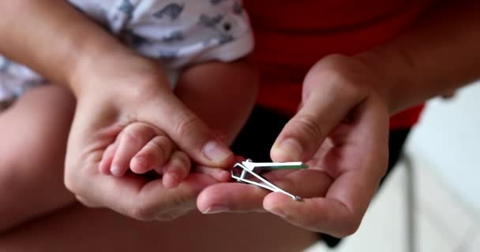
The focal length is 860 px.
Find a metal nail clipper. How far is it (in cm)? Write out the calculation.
Pixel: (259, 167)
Edges: (231, 171), (306, 167)
Apparent size = sqrt((306 - 231)**2 + (171 - 167)**2) = 75 px
True size ~ 5.0 cm
Distance = focal length * true size / apparent size = 860 * 5.0 / 75 = 57.3 cm
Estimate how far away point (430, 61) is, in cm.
71.9
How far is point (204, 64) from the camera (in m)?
0.690
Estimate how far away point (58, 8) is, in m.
0.668
